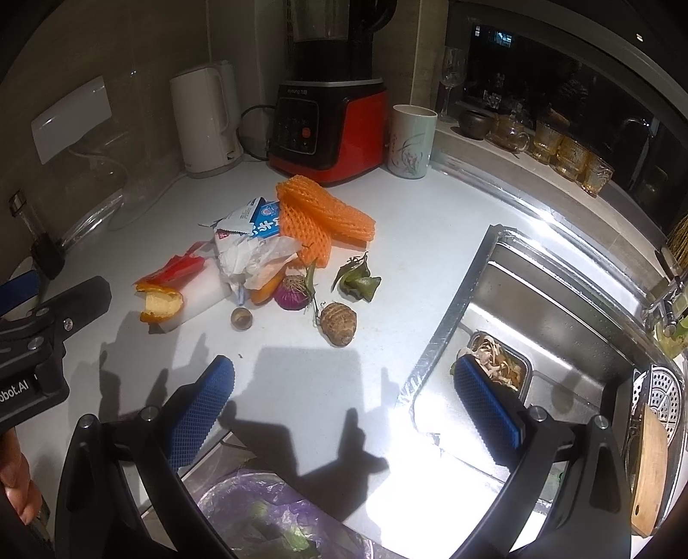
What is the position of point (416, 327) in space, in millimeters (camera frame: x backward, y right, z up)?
(-281, 80, -48)

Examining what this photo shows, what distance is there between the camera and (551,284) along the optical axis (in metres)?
0.39

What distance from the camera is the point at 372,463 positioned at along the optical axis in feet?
0.63

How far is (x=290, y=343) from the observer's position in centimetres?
26.6

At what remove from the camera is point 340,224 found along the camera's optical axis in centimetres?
32.2

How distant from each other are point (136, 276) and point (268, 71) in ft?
1.55

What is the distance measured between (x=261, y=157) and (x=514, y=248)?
0.56 metres

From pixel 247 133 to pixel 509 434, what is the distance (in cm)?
64.9

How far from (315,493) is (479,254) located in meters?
0.37

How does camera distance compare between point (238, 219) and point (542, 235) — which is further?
point (542, 235)

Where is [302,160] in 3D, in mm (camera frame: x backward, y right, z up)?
(-433, -72, 219)

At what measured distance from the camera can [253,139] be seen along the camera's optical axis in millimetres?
519

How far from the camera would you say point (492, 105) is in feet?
1.53

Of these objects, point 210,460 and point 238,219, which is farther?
point 238,219

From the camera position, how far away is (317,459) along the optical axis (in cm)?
19.3

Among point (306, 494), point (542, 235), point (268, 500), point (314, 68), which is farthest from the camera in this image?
point (542, 235)

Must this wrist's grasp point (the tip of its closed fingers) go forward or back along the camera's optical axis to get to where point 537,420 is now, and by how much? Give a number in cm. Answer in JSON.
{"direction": "back", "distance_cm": 6.9}

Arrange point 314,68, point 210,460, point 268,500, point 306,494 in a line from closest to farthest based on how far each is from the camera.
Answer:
1. point 306,494
2. point 210,460
3. point 268,500
4. point 314,68

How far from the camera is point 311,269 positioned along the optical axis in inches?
11.62

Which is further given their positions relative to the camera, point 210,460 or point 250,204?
point 250,204

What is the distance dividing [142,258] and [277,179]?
0.959 ft

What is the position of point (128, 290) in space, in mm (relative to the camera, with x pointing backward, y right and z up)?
(-300, -321, -12)

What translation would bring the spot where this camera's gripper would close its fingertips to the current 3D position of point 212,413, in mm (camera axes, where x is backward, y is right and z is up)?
(45, -52, -14)

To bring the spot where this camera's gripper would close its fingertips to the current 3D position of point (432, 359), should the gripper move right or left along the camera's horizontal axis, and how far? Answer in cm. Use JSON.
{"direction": "right", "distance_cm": 9.1}

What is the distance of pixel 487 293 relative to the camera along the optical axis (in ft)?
1.62

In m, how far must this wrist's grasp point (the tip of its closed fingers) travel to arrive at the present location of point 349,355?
0.14

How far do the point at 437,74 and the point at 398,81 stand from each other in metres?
0.14
